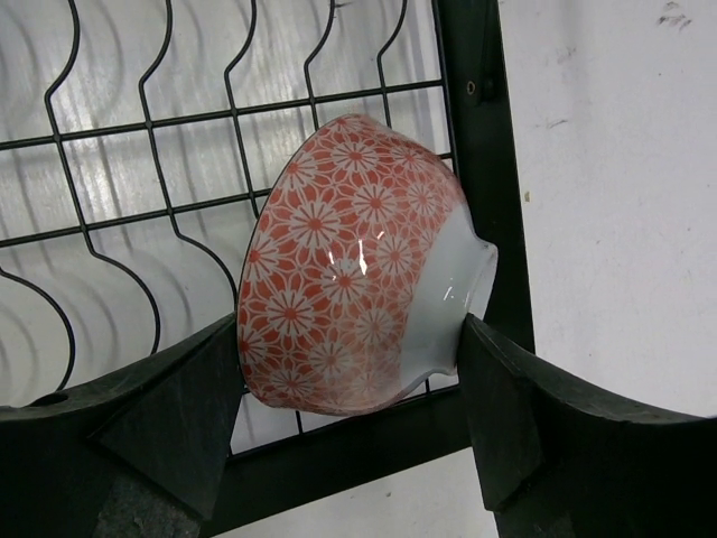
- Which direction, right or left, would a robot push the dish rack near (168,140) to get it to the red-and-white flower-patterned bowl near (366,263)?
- Right
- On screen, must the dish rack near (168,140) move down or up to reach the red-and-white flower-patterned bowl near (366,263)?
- Down
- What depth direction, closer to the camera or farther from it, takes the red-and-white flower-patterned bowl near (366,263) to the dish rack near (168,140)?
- Farther
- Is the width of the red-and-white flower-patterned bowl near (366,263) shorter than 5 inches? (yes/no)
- Yes
